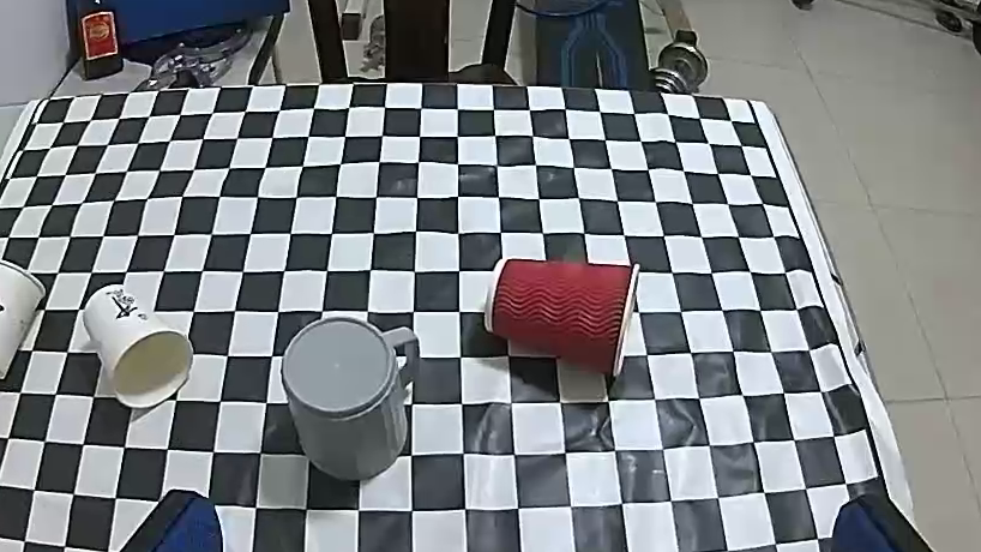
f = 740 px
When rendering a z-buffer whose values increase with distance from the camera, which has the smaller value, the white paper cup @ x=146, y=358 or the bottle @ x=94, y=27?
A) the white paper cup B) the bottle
A
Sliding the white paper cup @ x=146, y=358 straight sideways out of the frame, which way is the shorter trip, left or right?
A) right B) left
B
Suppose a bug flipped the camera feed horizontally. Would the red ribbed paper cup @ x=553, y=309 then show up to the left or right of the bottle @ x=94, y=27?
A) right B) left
B
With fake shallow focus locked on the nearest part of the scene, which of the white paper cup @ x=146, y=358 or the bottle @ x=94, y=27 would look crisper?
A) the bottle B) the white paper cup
B
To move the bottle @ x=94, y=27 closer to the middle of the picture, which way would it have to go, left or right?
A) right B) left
A
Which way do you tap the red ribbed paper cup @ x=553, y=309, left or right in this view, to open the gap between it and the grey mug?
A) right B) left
A
